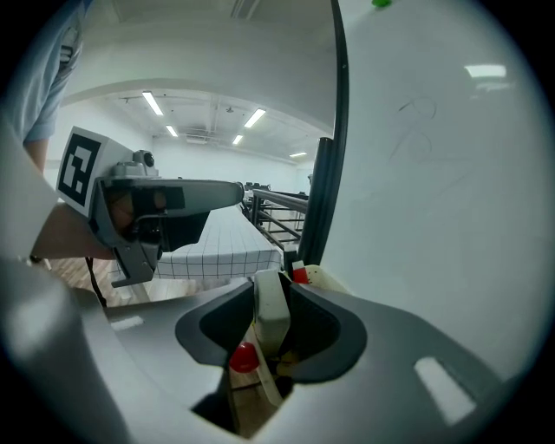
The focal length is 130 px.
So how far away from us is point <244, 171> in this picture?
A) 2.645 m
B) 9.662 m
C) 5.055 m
C
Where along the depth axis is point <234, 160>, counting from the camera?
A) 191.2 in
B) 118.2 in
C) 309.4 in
A
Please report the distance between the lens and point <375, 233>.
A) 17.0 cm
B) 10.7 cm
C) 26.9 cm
B
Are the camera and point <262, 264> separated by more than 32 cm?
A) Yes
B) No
A
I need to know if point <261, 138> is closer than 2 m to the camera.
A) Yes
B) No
B
